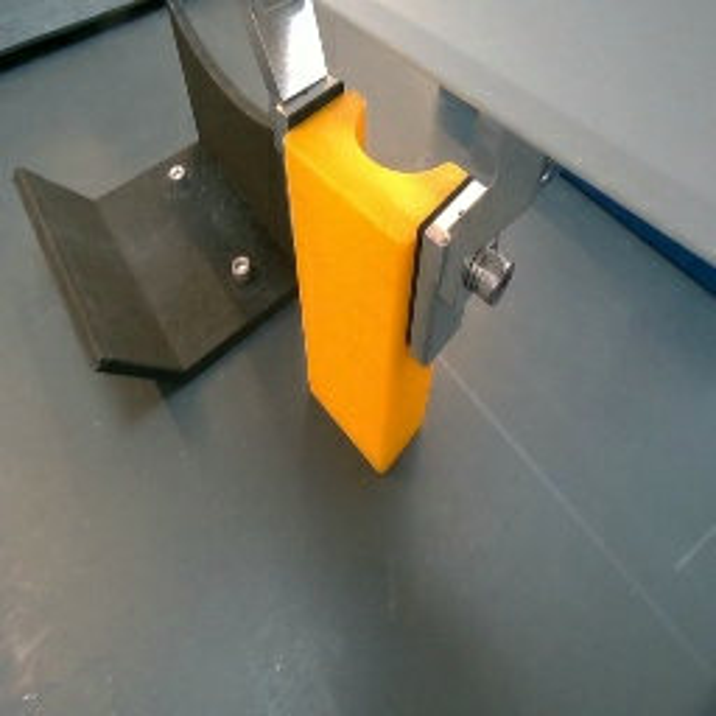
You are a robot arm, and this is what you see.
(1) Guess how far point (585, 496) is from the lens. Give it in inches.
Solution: Roughly 7.2 inches
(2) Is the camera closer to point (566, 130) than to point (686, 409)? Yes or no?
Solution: Yes
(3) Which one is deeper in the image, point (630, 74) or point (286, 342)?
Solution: Point (286, 342)
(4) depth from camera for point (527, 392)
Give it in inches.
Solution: Roughly 8.0 inches
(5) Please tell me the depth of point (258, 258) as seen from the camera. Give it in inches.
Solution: Roughly 9.2 inches
